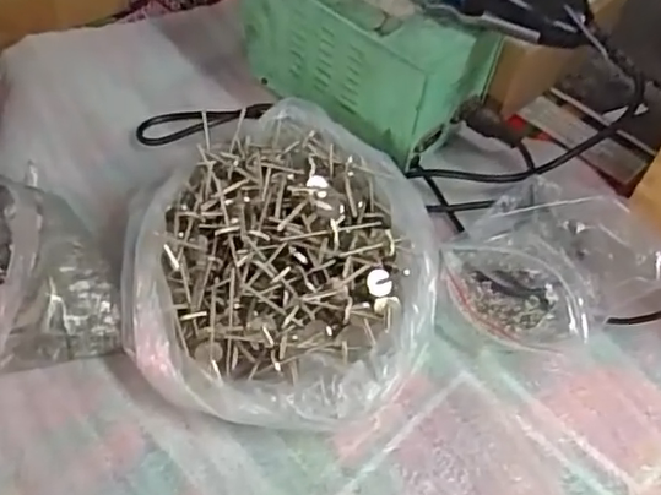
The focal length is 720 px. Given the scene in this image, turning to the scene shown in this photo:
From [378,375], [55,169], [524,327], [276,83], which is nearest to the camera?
[378,375]

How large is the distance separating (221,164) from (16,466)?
198mm

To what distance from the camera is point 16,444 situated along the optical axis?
357 mm

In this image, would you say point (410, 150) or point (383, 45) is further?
point (410, 150)

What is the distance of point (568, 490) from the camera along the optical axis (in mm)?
365

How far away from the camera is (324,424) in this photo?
0.353 meters

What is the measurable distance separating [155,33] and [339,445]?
0.342 meters

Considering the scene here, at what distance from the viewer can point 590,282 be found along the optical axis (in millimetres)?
424

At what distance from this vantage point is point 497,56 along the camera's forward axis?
0.465 m

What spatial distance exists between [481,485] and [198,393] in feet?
0.491

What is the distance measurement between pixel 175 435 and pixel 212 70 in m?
0.282

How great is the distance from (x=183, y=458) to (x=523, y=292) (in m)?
0.213

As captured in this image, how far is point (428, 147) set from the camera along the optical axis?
482 millimetres

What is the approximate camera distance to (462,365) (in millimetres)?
403

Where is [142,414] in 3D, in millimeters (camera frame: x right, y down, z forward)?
(-98, 87, 374)

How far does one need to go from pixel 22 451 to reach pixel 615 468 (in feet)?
0.986

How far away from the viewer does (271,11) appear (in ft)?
1.526

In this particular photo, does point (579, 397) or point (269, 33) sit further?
point (269, 33)

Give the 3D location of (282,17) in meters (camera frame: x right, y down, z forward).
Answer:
(-0.031, -0.147, 0.464)

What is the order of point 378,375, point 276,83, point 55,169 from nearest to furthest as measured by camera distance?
point 378,375 < point 55,169 < point 276,83

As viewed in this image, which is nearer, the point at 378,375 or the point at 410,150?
the point at 378,375

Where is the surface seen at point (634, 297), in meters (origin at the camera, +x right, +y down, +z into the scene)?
(0.173, 0.028, 0.413)

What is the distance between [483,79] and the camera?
18.70 inches
